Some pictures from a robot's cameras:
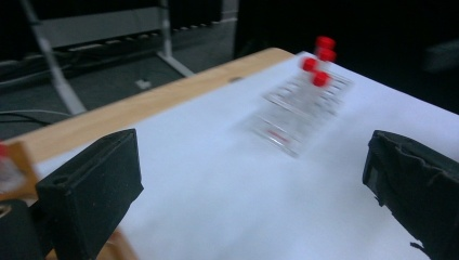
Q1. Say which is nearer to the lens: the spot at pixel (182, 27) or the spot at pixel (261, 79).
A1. the spot at pixel (261, 79)

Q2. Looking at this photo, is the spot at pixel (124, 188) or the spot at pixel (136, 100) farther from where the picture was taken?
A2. the spot at pixel (136, 100)

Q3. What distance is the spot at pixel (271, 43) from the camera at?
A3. 1.59 m

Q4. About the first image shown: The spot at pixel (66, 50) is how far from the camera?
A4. 1.74 m

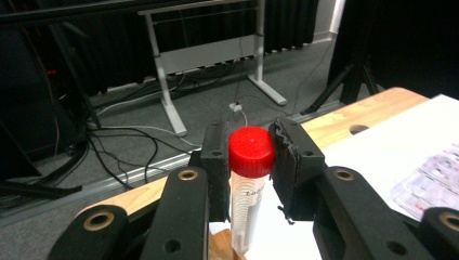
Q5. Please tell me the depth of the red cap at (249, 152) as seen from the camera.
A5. 0.08 m

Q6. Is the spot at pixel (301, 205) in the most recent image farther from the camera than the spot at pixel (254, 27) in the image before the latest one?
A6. no

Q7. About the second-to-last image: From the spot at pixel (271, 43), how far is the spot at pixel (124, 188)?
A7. 1.66 m

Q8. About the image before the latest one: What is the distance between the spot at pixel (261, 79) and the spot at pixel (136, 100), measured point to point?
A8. 0.26 m

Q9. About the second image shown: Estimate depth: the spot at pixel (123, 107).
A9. 1.75 m

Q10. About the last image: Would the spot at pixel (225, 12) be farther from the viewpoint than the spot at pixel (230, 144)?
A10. yes

